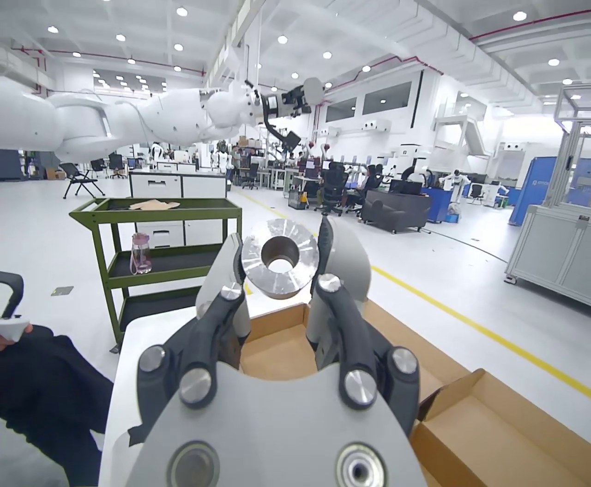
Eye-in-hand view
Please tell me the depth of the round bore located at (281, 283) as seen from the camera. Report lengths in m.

0.102

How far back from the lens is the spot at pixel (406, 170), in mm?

3562

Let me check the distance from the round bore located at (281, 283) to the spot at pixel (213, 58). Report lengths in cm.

742.0

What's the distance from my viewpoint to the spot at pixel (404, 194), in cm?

332.9

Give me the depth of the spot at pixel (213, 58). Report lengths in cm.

557.0

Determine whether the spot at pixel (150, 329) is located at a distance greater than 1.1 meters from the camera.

No

